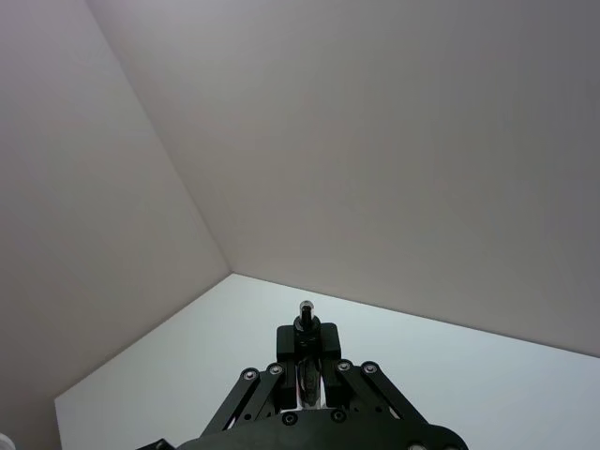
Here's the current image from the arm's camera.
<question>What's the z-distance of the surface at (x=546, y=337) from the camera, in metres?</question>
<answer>From the viewpoint of this photo, the surface at (x=546, y=337) is 0.423 metres away.</answer>
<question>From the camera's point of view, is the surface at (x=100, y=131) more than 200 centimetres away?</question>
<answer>no</answer>
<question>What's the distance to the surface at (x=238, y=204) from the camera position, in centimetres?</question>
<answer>Seen from the camera, the surface at (x=238, y=204) lies at a depth of 79.3 centimetres.</answer>
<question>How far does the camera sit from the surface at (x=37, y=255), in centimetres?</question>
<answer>The surface at (x=37, y=255) is at a depth of 75.8 centimetres.</answer>
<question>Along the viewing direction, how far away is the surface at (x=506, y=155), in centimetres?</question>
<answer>In this image, the depth of the surface at (x=506, y=155) is roughly 35.0 centimetres.</answer>
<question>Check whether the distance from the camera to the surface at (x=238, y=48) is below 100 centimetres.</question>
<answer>yes</answer>
